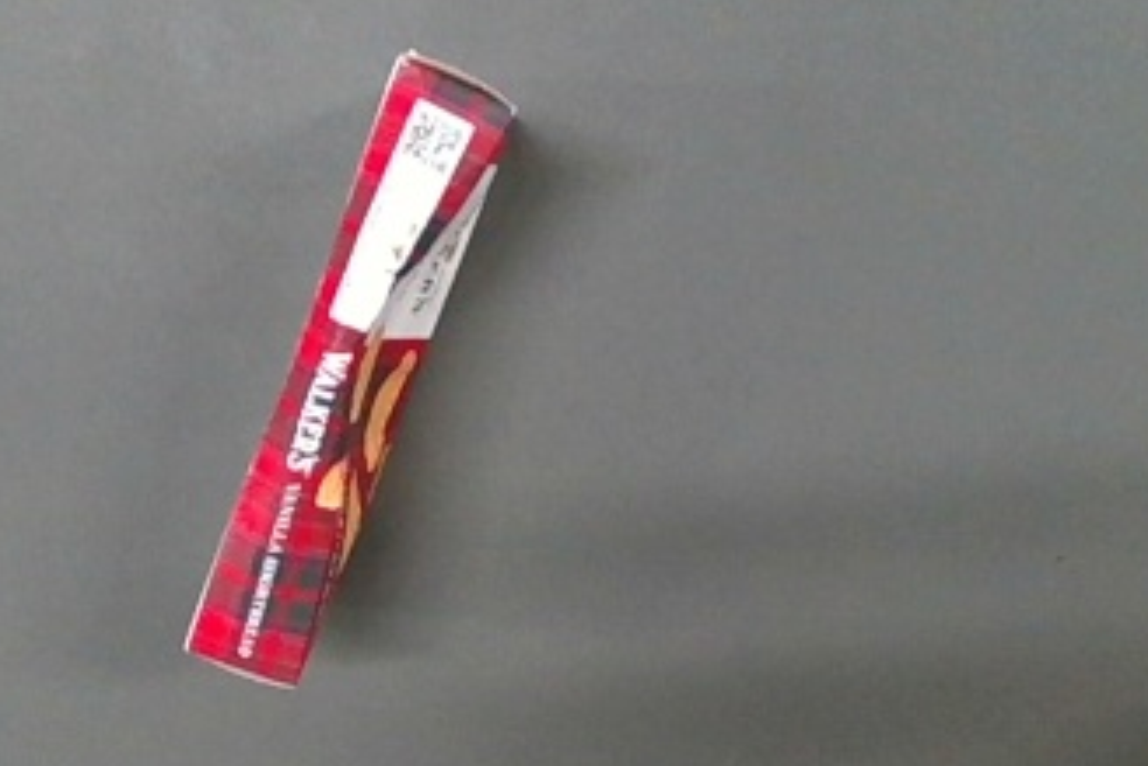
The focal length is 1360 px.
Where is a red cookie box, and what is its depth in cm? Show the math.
Pixel: (351, 417)
Edge pixels: (244, 672), (461, 73)
Span in the image = √((461 − 244)² + (672 − 73)²) = 637 px
Physical span ≈ 20.5 cm
Distance from the camera = focal length × physical span / span in the image = 1360 × 20.5 / 637 = 43.8 cm
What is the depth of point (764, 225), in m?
0.519
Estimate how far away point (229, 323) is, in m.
0.540
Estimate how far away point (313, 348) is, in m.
0.433
